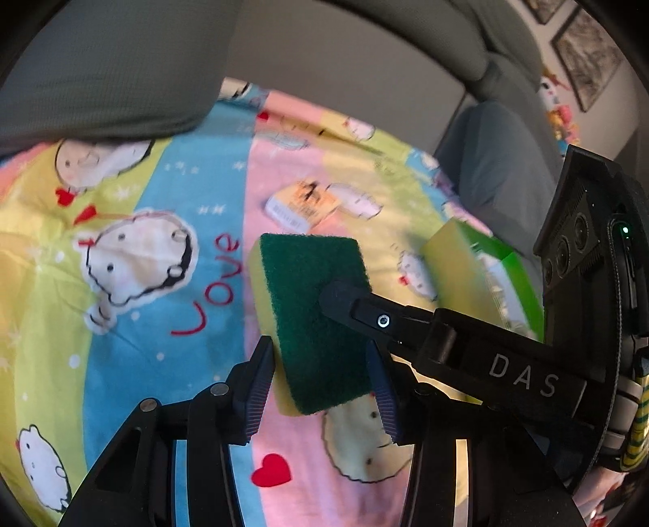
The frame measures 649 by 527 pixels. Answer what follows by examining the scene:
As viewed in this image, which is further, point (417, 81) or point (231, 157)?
point (417, 81)

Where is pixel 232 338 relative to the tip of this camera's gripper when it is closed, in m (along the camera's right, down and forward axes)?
(-0.064, 0.009, 0.038)

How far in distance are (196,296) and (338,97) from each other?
50.6 centimetres

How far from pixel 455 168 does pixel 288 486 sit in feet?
2.585

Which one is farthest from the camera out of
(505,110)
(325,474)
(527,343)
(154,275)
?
(505,110)

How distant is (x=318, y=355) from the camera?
110 mm

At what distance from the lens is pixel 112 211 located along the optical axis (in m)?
0.178

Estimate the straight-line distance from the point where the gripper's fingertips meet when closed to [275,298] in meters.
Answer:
0.037

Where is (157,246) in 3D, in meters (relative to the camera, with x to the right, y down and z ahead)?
(-0.142, -0.026, 0.181)

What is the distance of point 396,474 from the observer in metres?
0.144

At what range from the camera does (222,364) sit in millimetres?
155

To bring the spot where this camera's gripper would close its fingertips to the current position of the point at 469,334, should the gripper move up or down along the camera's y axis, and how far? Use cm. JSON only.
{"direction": "up", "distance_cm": 2.1}

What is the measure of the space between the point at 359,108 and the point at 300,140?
0.194 meters

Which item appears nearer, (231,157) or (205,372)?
(205,372)

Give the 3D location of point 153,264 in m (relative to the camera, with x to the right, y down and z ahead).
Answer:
(-0.138, -0.010, 0.171)

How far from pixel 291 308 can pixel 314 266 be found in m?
0.027

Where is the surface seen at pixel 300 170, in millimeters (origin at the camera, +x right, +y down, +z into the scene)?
(-31, -152, 334)

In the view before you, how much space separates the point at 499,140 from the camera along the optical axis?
437 millimetres

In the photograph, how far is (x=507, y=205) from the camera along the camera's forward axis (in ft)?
1.663

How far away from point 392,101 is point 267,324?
597 millimetres

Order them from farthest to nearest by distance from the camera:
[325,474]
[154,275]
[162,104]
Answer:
1. [162,104]
2. [154,275]
3. [325,474]

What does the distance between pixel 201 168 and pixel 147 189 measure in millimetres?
75

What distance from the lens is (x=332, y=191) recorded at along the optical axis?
12.86 inches

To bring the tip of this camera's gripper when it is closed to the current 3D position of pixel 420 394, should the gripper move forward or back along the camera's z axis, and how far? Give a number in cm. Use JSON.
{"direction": "back", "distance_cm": 5.8}

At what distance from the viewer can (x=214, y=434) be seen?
0.177 feet

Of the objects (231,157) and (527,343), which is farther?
(231,157)

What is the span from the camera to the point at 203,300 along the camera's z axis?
0.175m
